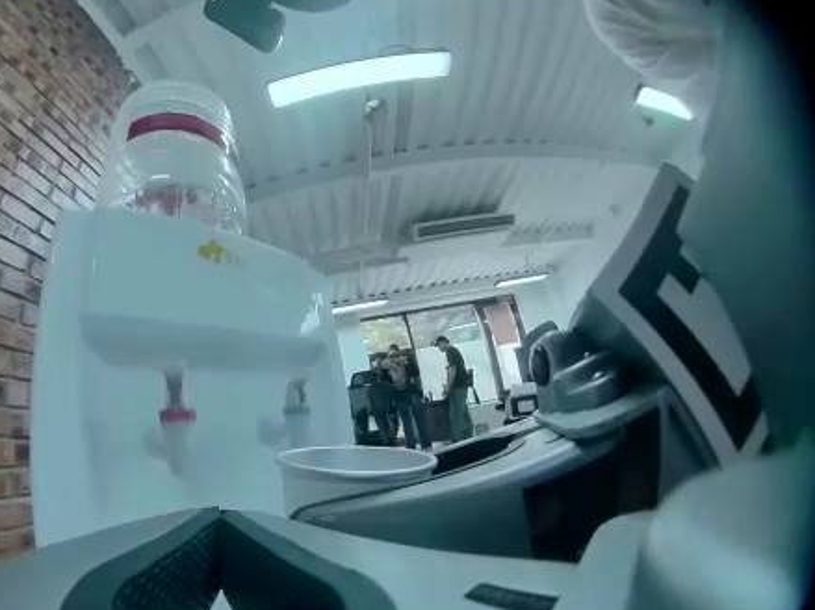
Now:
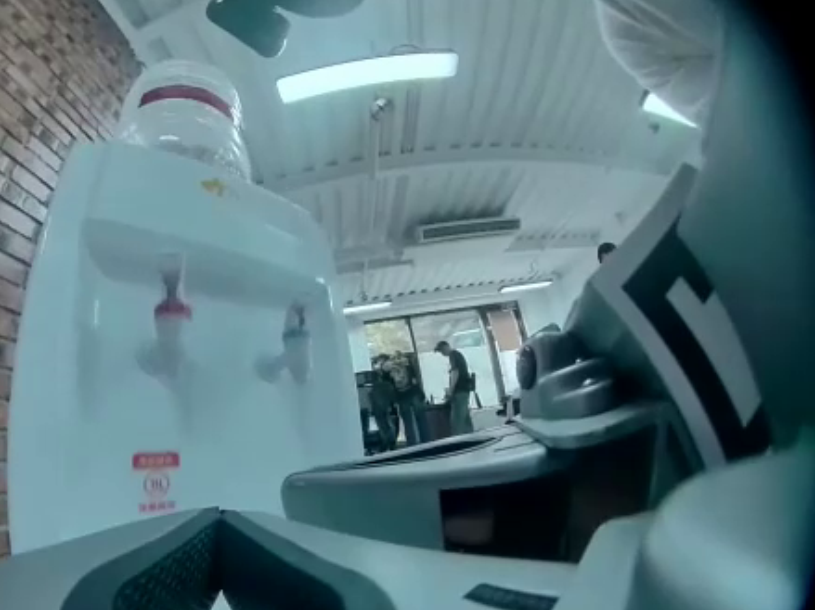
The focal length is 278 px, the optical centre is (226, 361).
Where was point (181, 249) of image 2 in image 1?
[180, 331]
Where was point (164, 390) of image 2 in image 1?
[172, 470]
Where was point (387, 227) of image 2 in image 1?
[381, 226]
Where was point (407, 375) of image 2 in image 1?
[405, 374]
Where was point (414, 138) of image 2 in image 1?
[407, 137]
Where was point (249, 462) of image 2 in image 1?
hidden
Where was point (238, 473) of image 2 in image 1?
hidden
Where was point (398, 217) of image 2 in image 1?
[392, 216]
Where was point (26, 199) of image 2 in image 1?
[17, 229]
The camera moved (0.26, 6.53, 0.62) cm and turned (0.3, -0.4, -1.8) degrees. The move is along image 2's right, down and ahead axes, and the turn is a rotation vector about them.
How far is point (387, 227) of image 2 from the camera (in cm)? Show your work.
In image 1: (381, 226)
Lens distortion: too large to triangulate
Estimated depth: about 302.5 cm
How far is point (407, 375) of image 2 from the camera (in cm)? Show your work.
In image 1: (405, 374)
Lens distortion: too large to triangulate
Estimated depth: about 349.4 cm
